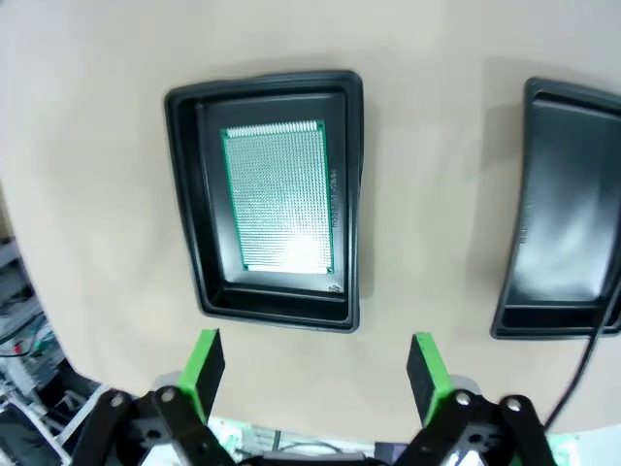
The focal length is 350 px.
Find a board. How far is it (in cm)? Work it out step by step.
Location: (279, 199)
Edges: (272, 124), (285, 272)
Apparent size = √((285 - 272)² + (272 - 124)²) = 149 px
Physical size ≈ 12.1 cm
Depth = focal length · physical size / apparent size = 350 · 12.1 / 149 = 28.4 cm
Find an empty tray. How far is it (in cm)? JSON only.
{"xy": [568, 208], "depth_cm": 21.1}
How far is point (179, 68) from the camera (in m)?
0.238
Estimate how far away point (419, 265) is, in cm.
26.2
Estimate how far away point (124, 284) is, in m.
0.349
